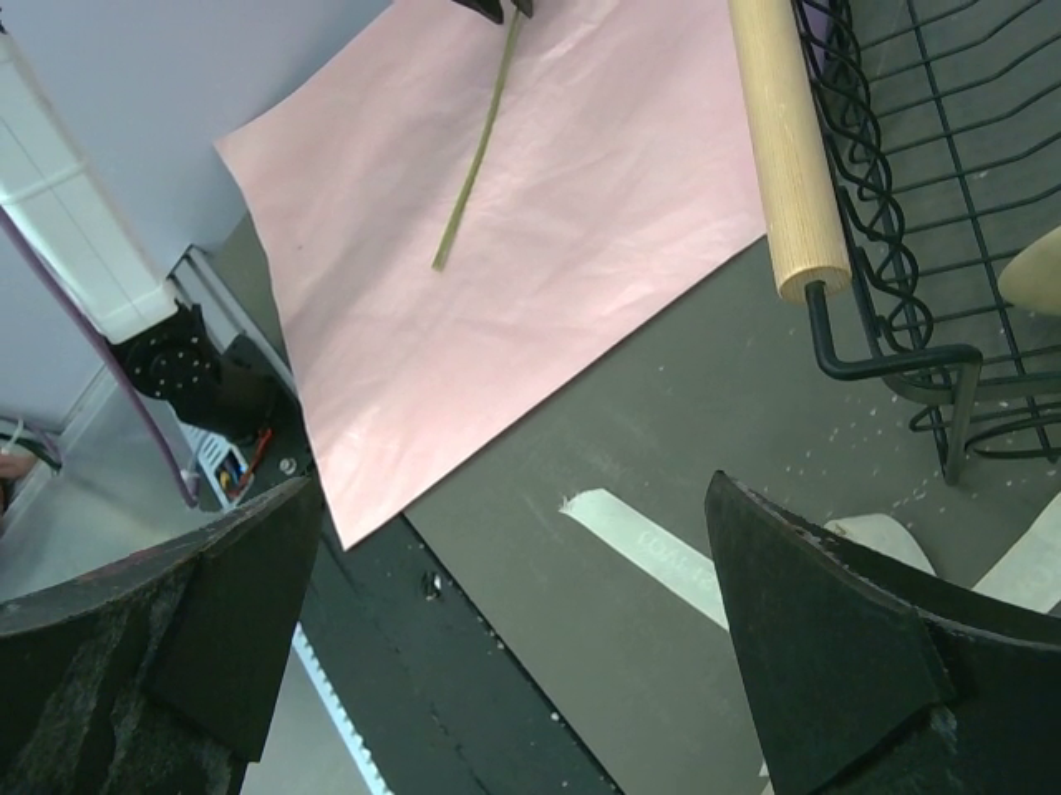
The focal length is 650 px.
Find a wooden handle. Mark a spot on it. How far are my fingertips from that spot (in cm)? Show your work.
Where the fingertips would meet: at (514, 491), depth ~ 14.9 cm
Wooden handle: at (808, 252), depth ~ 16.2 cm
Ahead = object depth - fingertip depth = 16.2 - 14.9 = 1.3 cm
Right of the fingertips ~ 7.4 cm
Down from the fingertips ~ -5.8 cm
Distance = sqrt(ahead**2 + right**2 + down**2) = sqrt(1.3**2 + 7.4**2 + (-5.8)**2) = 9.5 cm
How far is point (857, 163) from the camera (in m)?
0.37
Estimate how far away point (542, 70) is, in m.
0.55
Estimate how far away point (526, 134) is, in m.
0.53
